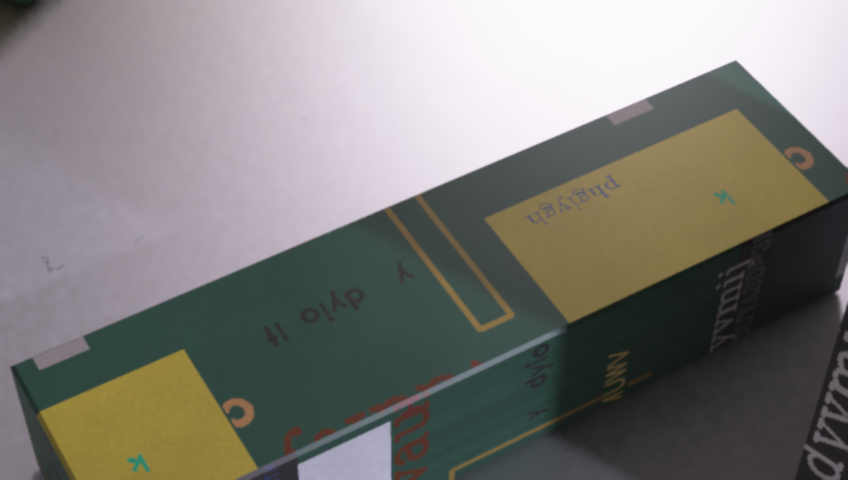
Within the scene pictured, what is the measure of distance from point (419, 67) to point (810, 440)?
155 millimetres

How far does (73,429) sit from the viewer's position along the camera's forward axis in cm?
32.5

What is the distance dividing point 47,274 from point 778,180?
0.538ft

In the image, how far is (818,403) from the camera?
32.5cm

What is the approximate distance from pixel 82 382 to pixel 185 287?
64 mm

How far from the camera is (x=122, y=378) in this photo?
0.333 m

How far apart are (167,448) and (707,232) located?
0.390 ft

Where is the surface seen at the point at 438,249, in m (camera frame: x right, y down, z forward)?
(0.003, 0.002, 0.355)

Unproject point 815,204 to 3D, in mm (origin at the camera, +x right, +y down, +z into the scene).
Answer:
(82, -7, 364)

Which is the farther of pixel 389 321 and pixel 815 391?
pixel 815 391

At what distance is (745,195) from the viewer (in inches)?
14.40

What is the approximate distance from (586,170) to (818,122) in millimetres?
88

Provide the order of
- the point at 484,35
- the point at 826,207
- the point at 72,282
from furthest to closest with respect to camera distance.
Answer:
the point at 484,35
the point at 72,282
the point at 826,207

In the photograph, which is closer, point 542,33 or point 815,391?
point 815,391

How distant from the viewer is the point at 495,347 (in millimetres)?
338

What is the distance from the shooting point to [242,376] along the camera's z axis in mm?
333

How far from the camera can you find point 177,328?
341 mm

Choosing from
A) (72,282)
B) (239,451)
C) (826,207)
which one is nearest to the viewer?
(239,451)

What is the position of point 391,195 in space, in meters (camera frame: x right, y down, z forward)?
(-0.008, -0.011, 0.413)

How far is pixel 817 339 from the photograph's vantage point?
15.15 inches

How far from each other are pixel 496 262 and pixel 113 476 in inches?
3.48

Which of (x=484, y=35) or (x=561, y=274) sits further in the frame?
(x=484, y=35)

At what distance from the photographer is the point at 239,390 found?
331mm
